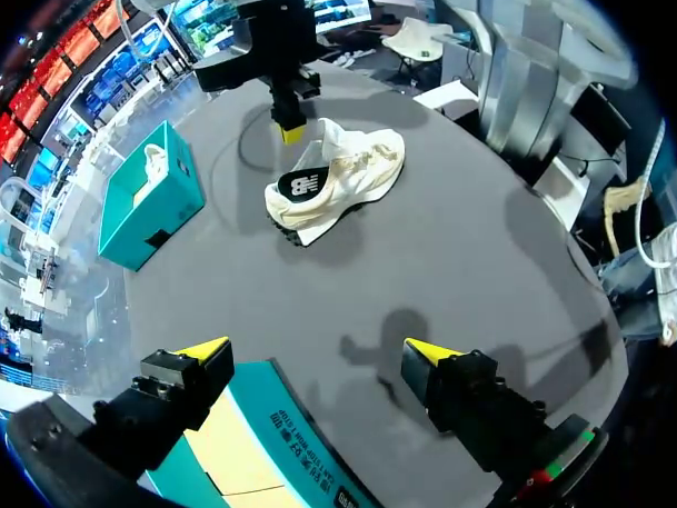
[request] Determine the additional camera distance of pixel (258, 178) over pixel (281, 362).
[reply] approximately 15.2cm
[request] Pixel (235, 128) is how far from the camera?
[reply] approximately 60.5cm
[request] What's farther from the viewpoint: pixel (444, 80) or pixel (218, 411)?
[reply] pixel (444, 80)
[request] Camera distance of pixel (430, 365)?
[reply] approximately 8.0cm
